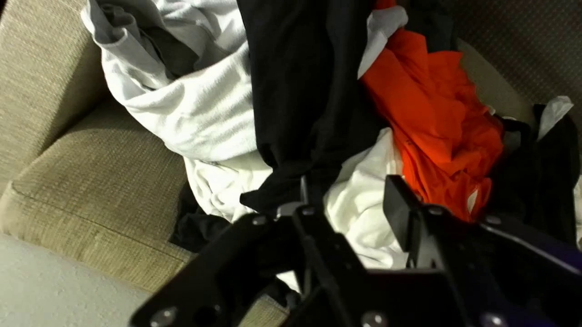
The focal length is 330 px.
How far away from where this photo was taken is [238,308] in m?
0.104

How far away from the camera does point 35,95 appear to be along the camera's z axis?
52.2 cm

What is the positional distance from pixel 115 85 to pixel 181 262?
29.1 cm

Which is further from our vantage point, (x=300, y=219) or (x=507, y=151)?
(x=507, y=151)

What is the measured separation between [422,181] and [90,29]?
474 millimetres

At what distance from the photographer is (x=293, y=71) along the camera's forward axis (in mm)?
412

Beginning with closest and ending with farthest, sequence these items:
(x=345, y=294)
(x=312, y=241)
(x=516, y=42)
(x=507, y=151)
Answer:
1. (x=345, y=294)
2. (x=312, y=241)
3. (x=507, y=151)
4. (x=516, y=42)

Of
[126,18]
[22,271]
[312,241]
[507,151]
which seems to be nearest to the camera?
[312,241]

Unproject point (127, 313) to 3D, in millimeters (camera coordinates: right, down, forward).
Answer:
(-318, 285, 640)

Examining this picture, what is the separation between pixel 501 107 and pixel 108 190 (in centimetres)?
86.8

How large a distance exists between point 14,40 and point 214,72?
1.064 feet

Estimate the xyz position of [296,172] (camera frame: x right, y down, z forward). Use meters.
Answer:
(0.004, 0.011, 0.452)

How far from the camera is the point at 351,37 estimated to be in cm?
41.1

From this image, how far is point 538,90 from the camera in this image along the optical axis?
1343mm

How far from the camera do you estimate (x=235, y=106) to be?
43.8 centimetres

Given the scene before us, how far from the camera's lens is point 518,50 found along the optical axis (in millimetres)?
1265

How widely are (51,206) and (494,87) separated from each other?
943 mm

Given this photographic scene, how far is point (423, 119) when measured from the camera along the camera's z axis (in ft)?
1.621

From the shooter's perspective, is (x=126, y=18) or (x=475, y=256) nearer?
(x=475, y=256)

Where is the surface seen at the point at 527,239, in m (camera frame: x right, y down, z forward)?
(0.077, 0.024, 0.109)

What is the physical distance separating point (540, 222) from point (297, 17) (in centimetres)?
61.5

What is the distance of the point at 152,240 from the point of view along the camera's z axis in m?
0.533

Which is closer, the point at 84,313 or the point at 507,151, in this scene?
the point at 84,313
